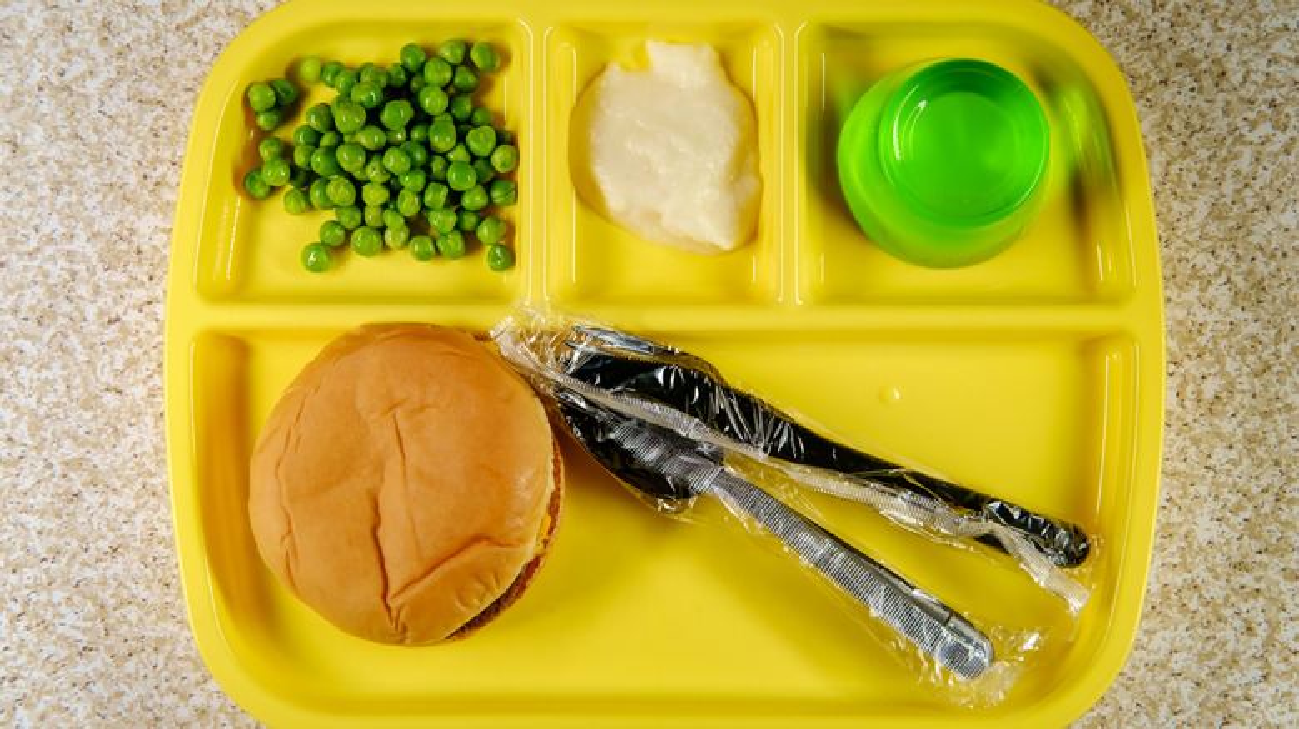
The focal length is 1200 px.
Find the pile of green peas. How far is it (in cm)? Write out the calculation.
Position in the image: (397, 157)
Opposite edges: (260, 153), (517, 160)
Apparent size = sqrt((517 - 260)^2 + (160 - 153)^2) = 257 px
Real size: about 8.3 cm
Depth = focal length * real size / apparent size = 1200 * 8.3 / 257 = 38.8 cm
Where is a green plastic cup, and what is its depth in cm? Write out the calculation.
Position in the image: (945, 162)
Opposite edges: (856, 220), (1036, 100)
Apparent size = sqrt((1036 - 856)^2 + (220 - 100)^2) = 216 px
Real size: about 6.5 cm
Depth = focal length * real size / apparent size = 1200 * 6.5 / 216 = 36.1 cm
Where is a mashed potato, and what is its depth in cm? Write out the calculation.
Position in the image: (670, 150)
Opposite edges: (617, 64), (728, 250)
Apparent size = sqrt((728 - 617)^2 + (250 - 64)^2) = 217 px
Real size: about 7.1 cm
Depth = focal length * real size / apparent size = 1200 * 7.1 / 217 = 39.3 cm
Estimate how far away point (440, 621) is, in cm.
34.8
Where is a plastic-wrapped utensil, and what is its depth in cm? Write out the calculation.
Position in the image: (783, 523)
Opposite edges: (557, 393), (990, 659)
Apparent size = sqrt((990 - 557)^2 + (659 - 393)^2) = 508 px
Real size: about 15.8 cm
Depth = focal length * real size / apparent size = 1200 * 15.8 / 508 = 37.3 cm
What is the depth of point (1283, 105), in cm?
40.2
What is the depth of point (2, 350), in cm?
40.4
